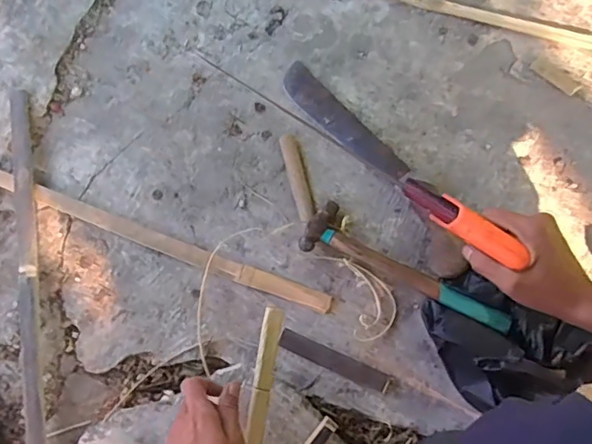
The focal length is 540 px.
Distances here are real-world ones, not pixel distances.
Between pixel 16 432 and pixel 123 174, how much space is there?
0.383 m

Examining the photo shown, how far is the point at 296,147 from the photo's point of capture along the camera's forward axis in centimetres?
80.1

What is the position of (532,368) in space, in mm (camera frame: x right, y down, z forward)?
(273, 170, 624)

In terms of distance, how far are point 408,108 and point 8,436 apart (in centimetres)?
72.1

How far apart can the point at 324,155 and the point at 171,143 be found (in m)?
0.235

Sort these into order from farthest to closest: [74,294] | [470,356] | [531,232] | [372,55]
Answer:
1. [372,55]
2. [74,294]
3. [470,356]
4. [531,232]

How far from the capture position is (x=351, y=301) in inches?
28.44

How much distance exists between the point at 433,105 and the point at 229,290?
40.5cm

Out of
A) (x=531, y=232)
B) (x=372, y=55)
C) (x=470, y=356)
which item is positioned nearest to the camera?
(x=531, y=232)

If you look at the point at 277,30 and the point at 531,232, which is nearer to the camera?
the point at 531,232

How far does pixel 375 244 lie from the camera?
741 mm

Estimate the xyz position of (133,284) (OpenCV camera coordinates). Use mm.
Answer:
(-228, 88, 756)

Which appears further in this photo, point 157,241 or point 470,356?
point 157,241

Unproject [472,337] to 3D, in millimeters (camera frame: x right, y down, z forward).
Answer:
(212, 139, 648)

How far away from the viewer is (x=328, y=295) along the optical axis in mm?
715

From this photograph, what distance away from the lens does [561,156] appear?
767 mm

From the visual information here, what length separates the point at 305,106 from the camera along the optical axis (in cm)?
82.5

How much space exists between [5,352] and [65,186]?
0.830ft

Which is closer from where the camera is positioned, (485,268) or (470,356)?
(485,268)

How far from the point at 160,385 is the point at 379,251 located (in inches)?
13.57

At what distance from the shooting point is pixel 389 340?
0.696 meters

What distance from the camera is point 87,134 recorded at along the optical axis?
2.798 feet

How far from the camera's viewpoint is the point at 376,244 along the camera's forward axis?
0.741m
